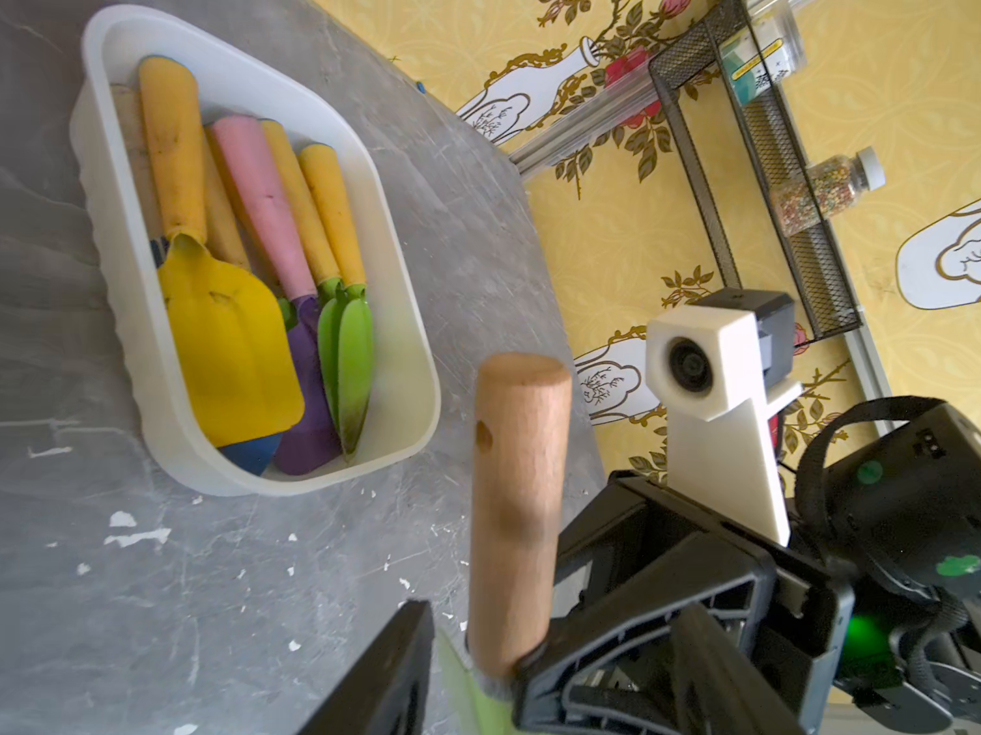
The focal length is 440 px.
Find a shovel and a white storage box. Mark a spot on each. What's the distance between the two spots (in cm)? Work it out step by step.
Shovel: at (226, 321), depth ≈ 21.6 cm
White storage box: at (131, 34), depth ≈ 21.2 cm
Offset across the image ≈ 13.9 cm
Depth offset = 21.6 - 21.2 = 0.4 cm
Total distance = √(offset across the image² + depth offset²) = √(13.9² + 0.4²) = 13.9 cm
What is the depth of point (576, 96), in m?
0.73
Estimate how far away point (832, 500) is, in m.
0.19
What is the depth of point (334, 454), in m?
0.28
